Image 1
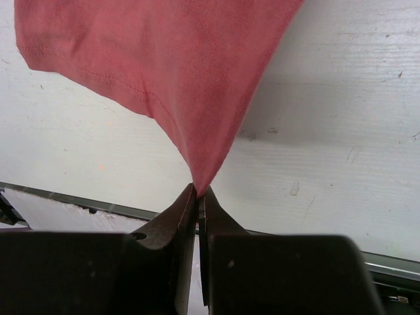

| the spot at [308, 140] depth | 6.4 inches |
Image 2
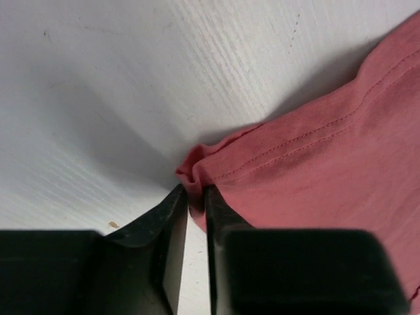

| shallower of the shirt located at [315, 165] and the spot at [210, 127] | the spot at [210, 127] |
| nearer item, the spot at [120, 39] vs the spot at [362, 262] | the spot at [362, 262] |
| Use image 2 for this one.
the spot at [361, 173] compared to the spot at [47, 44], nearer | the spot at [47, 44] |
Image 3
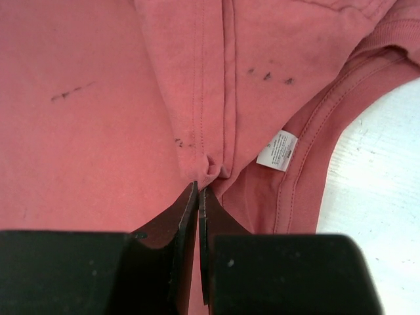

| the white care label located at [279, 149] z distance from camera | 6.6 inches |
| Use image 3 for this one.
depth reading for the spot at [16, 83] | 10.2 inches |
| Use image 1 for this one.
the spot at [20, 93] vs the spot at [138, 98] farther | the spot at [20, 93] |
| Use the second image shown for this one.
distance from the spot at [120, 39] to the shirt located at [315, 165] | 4.8 inches |
